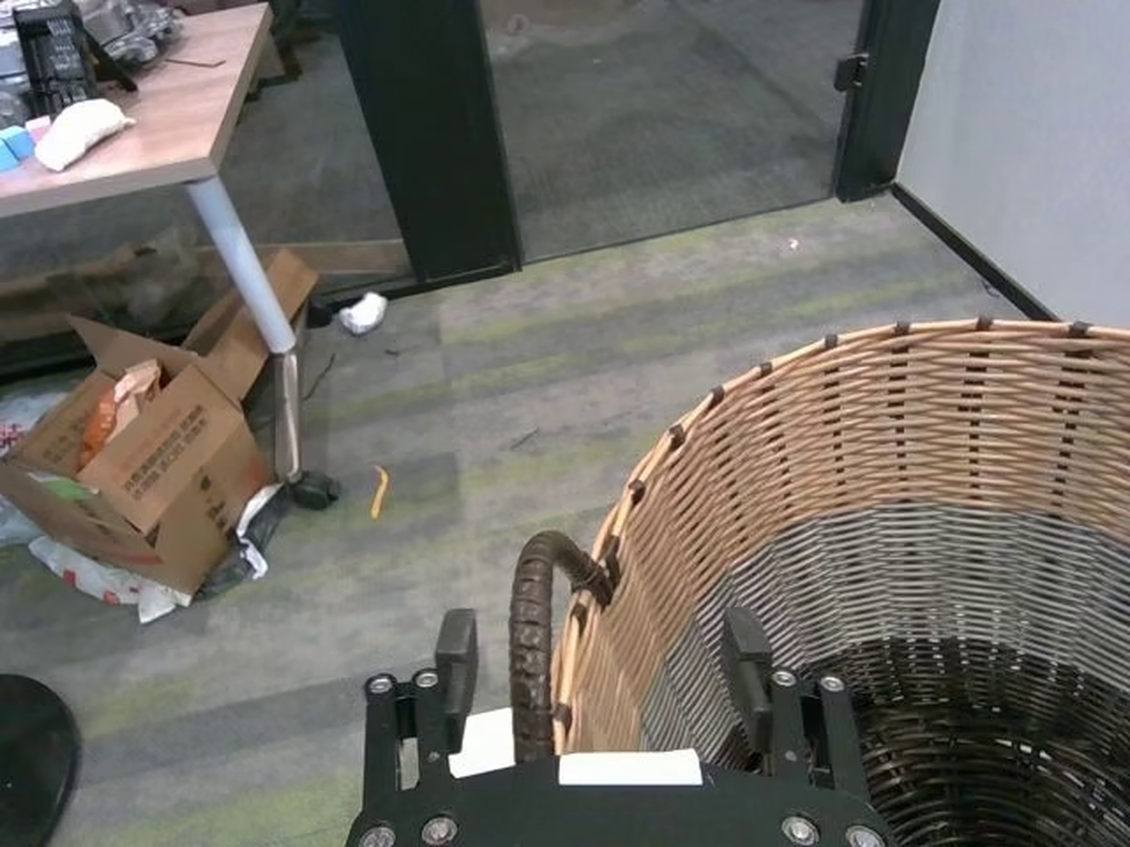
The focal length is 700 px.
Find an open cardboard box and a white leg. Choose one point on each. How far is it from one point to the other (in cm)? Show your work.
Open cardboard box: at (150, 443), depth: about 112.3 cm
White leg: at (249, 300), depth: about 136.5 cm
Difference in the image plane: about 28.4 cm
Depth difference = 136.5 - 112.3 = 24.2 cm
Distance = sqrt(difference in the image plane^2 + depth difference^2) = sqrt(28.4^2 + 24.2^2) = 37.3 cm
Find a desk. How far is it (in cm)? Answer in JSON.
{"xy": [186, 110], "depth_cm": 94.5}
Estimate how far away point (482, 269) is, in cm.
182.8
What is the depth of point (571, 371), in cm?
157.1
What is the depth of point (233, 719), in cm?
112.0
